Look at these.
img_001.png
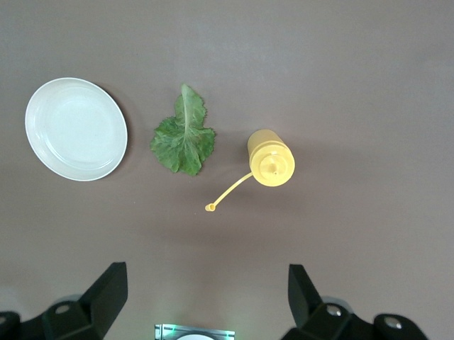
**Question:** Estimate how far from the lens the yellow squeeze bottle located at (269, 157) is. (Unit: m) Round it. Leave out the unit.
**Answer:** 0.37

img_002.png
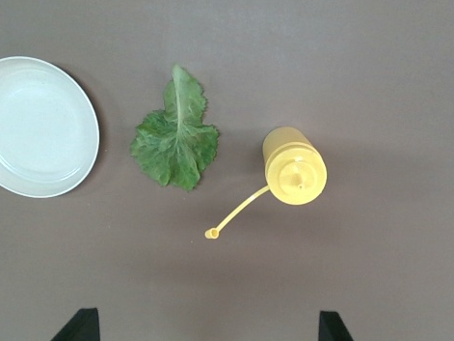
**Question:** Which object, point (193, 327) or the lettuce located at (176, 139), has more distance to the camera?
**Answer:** point (193, 327)

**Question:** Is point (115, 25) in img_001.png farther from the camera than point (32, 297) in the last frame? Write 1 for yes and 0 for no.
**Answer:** 0

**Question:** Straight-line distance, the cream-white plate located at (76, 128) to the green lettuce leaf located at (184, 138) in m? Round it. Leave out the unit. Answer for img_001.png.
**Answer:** 0.22

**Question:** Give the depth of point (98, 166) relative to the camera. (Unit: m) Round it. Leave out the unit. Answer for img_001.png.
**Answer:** 0.56

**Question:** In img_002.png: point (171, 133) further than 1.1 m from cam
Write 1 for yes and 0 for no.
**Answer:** 0

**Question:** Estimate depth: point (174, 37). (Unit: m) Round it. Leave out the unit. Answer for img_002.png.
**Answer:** 0.52

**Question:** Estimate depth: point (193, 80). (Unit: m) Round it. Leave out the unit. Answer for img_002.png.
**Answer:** 0.51

